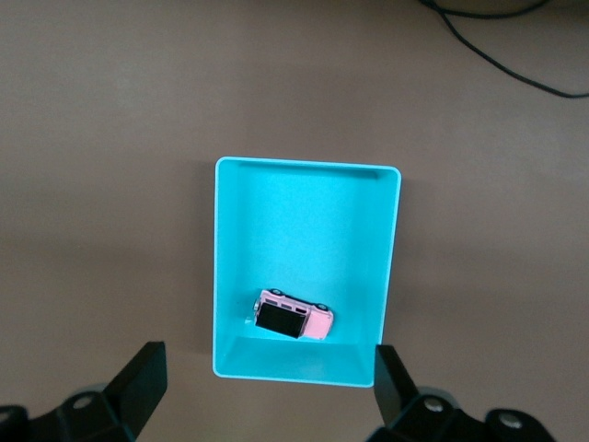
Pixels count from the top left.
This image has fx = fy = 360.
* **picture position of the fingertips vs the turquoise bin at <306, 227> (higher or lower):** lower
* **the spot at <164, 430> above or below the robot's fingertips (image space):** below
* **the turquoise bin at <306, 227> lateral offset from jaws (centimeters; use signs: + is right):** +2.9
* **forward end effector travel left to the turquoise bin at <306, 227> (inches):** 16.1
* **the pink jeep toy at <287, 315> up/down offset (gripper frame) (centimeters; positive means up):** -12.8
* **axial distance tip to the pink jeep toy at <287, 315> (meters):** 0.373
